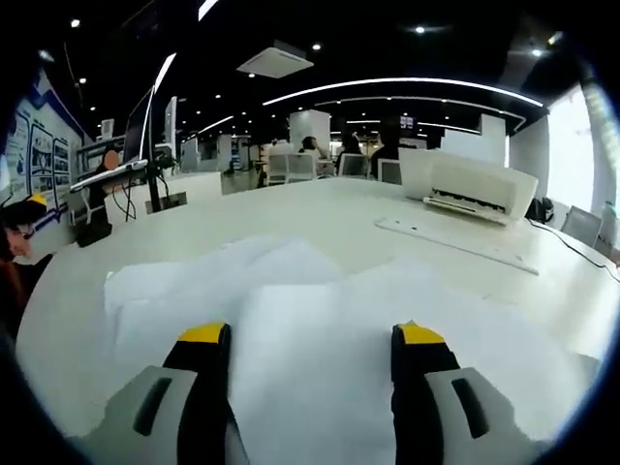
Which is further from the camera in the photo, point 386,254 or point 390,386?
point 386,254

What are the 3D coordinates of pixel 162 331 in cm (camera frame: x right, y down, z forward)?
(-10.3, 6.7, 10.2)

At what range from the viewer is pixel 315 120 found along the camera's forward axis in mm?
5229

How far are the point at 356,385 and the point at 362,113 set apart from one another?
5.952 meters

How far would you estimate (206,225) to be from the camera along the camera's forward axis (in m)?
0.314

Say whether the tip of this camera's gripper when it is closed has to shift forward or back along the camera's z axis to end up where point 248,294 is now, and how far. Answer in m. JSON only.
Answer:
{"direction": "forward", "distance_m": 0.024}

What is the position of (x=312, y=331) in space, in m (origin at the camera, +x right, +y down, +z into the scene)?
(0.001, 0.062, 0.120)

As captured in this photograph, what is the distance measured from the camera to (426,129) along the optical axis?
14.925ft

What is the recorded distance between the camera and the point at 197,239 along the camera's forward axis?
258 millimetres

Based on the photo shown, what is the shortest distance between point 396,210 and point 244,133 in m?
5.309

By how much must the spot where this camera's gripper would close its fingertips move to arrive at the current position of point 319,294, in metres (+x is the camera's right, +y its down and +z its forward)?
(-0.005, -0.008, 0.029)

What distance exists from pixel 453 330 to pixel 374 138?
18.342ft

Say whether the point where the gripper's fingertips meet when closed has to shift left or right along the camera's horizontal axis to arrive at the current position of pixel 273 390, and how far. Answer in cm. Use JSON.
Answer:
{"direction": "left", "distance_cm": 3.0}

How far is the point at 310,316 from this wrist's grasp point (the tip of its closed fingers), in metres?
0.013

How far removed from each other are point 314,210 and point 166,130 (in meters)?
3.702

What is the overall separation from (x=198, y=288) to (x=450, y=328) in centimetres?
20.5

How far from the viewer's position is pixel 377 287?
165 mm

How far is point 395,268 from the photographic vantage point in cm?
19.3

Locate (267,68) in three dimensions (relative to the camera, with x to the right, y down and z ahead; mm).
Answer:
(-700, -2740, 2456)

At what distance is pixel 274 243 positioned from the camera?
24.9cm

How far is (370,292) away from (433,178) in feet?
1.612

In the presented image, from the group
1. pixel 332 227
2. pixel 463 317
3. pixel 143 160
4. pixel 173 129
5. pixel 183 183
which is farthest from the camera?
pixel 173 129

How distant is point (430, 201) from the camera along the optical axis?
0.440 m

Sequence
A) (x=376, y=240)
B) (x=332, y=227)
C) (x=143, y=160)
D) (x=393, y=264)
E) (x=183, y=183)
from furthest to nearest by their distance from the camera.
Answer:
(x=183, y=183) > (x=143, y=160) > (x=332, y=227) > (x=376, y=240) > (x=393, y=264)

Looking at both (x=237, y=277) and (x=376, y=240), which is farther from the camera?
(x=376, y=240)

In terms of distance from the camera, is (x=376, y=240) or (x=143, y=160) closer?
(x=376, y=240)

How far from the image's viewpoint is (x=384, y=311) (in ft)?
0.448
